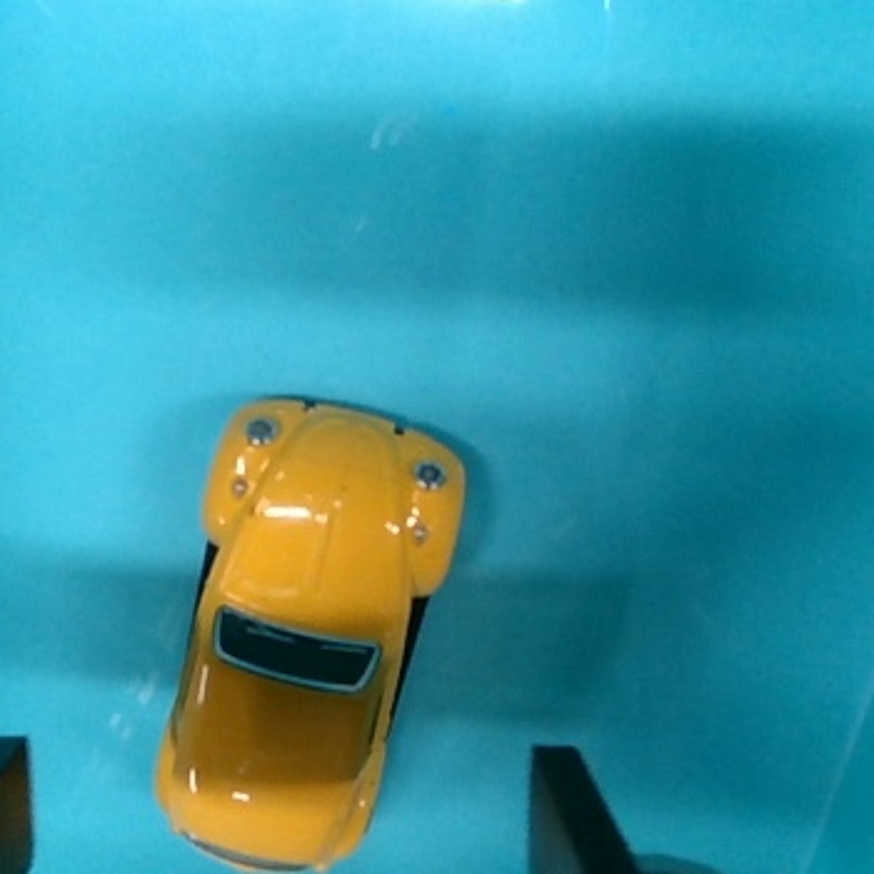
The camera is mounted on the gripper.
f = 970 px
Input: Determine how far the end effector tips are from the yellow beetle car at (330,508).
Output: About 5.4 centimetres.
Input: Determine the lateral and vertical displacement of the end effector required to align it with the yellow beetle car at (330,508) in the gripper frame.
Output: Right 0.8 centimetres, then up 4.9 centimetres.
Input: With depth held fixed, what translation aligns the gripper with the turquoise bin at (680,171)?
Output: Right 7.1 centimetres, then up 11.0 centimetres.
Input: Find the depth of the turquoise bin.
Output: About 17.4 centimetres.
